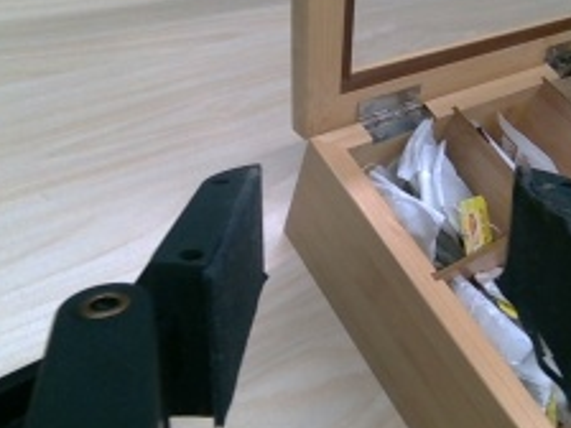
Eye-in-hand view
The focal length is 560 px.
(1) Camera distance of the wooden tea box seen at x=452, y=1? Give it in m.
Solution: 0.268
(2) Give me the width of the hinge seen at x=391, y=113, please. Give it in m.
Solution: 0.019
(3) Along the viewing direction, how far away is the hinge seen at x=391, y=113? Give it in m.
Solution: 0.263
